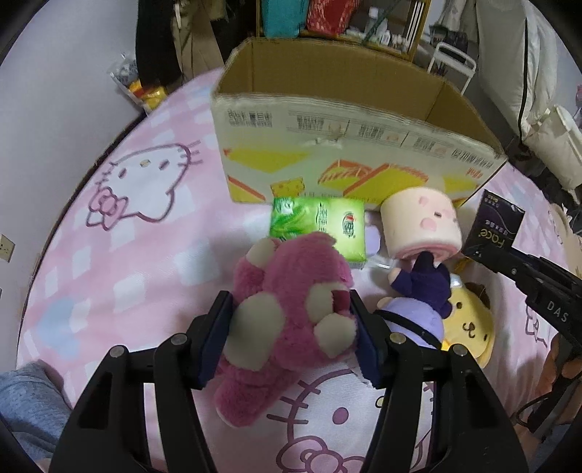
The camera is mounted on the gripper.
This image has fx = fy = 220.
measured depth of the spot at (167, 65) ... 0.63 meters
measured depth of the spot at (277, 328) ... 0.10 meters
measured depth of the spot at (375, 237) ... 0.19 meters
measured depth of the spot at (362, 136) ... 0.13 meters
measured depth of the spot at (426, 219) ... 0.15 meters
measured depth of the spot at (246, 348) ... 0.10 meters
